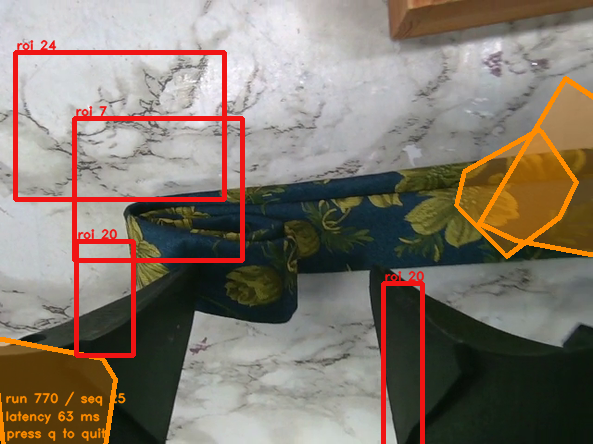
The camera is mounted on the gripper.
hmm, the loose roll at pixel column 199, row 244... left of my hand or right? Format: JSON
{"value": "left"}
